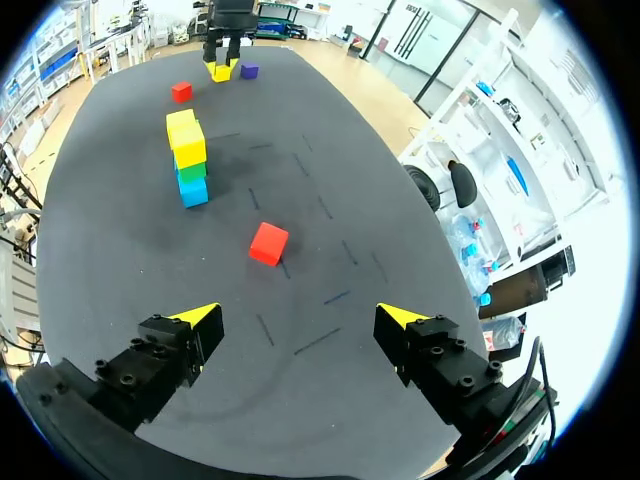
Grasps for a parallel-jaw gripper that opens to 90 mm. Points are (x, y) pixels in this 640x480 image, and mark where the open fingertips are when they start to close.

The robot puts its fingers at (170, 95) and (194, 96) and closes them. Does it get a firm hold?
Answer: Yes

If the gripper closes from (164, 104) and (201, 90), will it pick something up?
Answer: Yes

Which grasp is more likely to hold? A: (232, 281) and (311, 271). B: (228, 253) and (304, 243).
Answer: B

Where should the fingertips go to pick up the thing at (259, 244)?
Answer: [[245, 238], [290, 257]]

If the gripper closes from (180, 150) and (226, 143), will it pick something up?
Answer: No

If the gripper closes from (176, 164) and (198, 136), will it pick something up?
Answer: No

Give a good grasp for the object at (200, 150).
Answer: [[162, 157], [211, 143]]

